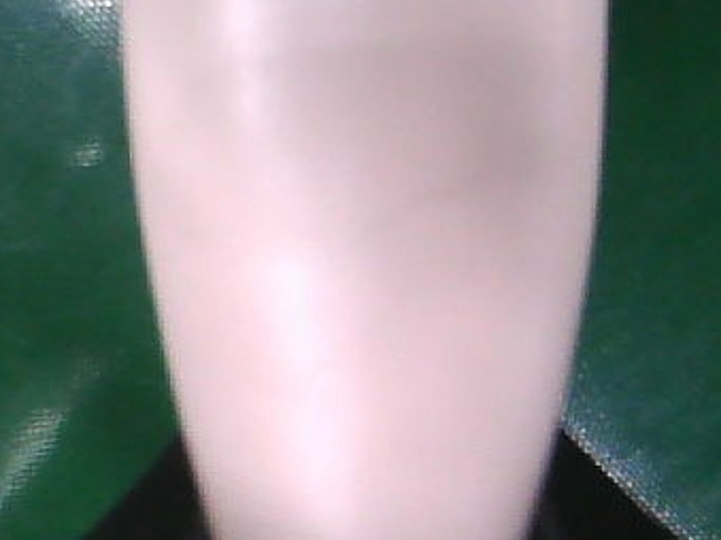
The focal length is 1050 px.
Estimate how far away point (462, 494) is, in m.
0.083
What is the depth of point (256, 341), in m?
0.080
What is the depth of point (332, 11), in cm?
7.2
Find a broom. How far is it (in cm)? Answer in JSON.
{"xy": [356, 137], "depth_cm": 7.4}
